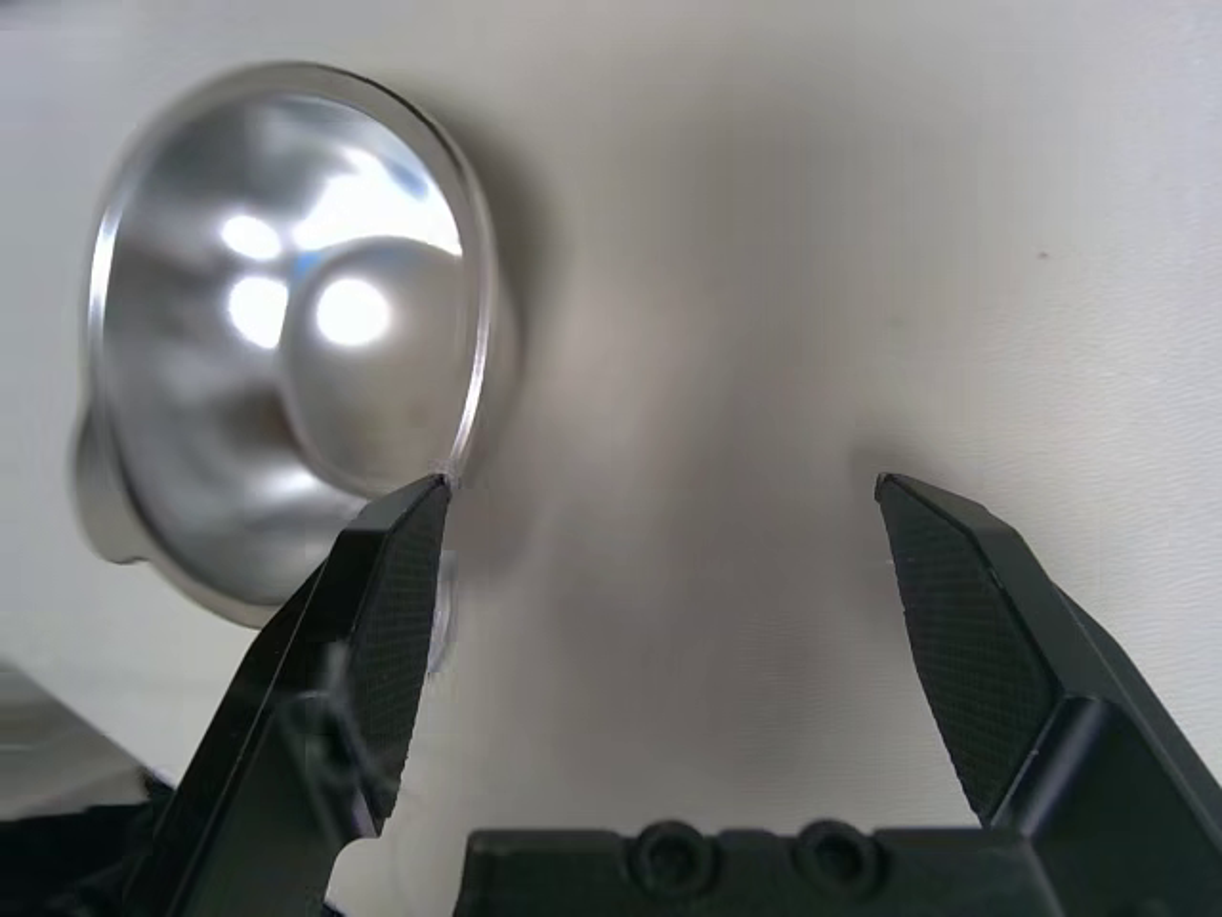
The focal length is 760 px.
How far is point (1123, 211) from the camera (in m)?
0.119
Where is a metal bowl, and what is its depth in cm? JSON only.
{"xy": [294, 277], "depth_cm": 19.3}
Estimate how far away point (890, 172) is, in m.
0.135
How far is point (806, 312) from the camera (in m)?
0.143
